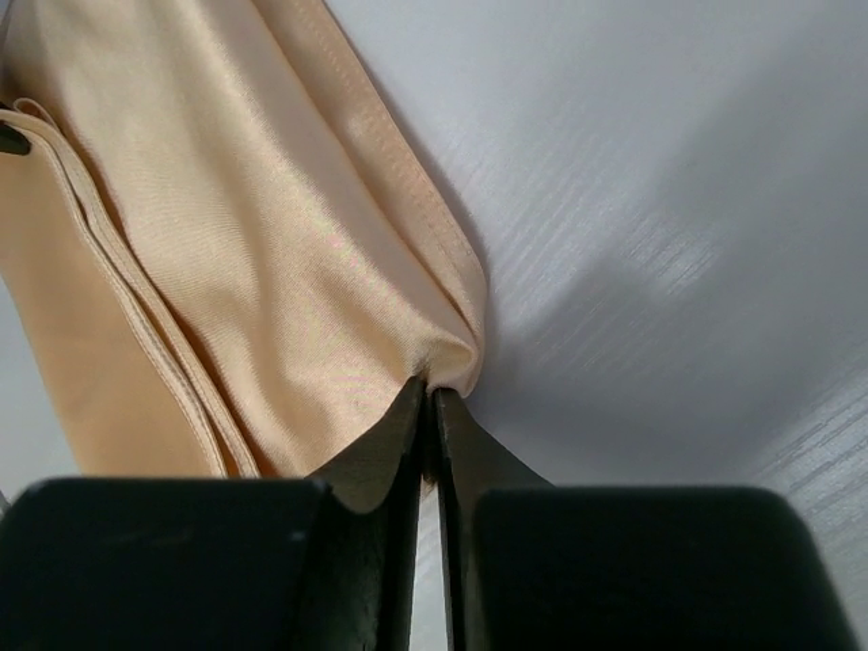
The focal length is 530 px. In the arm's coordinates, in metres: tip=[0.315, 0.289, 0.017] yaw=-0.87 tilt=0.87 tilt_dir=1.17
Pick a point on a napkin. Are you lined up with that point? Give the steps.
Napkin: pixel (448, 356)
Spot straight below the gripper: (433, 385)
Offset right in the image ≈ 0.010 m
Offset up in the image ≈ 0.012 m
Image right, in the arm's axes = (cos(yaw), sin(yaw)) = (cos(-0.87), sin(-0.87)) = (0.645, -0.764)
Image up, in the arm's axes = (-sin(yaw), cos(yaw)) = (0.764, 0.645)
Move = offset right * image right + offset up * image up = 0.010 * (0.645, -0.764) + 0.012 * (0.764, 0.645) = (0.016, 0.000) m
Target = tip + move = (0.315, 0.289) + (0.016, 0.000) = (0.331, 0.289) m
Length of the move = sqrt(0.016^2 + 0.000^2) = 0.016 m
Lined up (within 0.02 m)? 0.016 < 0.02, so yes
